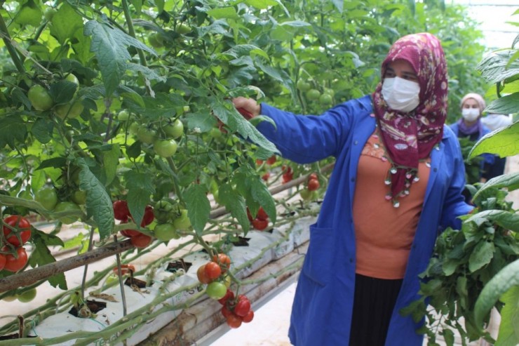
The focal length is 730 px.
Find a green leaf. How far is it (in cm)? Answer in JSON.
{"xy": [96, 200], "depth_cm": 163.1}
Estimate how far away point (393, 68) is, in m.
2.451
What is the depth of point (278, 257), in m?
3.094
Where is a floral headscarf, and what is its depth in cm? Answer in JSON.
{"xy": [418, 121], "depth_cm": 245.1}
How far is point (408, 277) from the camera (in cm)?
238.5
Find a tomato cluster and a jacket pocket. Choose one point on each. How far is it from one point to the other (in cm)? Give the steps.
Tomato cluster: at (126, 216), depth ≈ 207.5 cm
Jacket pocket: at (319, 255), depth ≈ 243.9 cm
Difference in the image plane ≈ 60.1 cm
Depth difference = 243.9 - 207.5 = 36.4 cm
Straight-line distance = √(difference in the image plane² + depth difference²) = √(60.1² + 36.4²) = 70.3 cm
